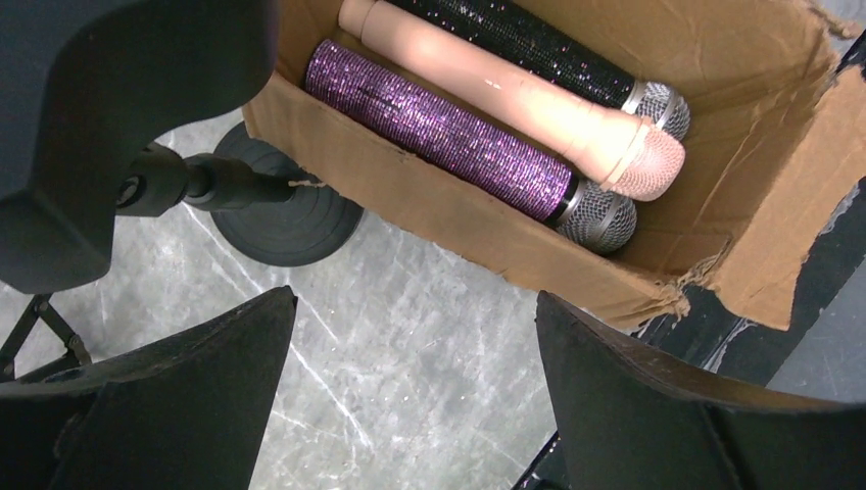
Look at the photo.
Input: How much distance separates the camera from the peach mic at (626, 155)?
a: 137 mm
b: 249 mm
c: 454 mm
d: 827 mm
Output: b
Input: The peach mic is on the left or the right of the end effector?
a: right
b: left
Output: a
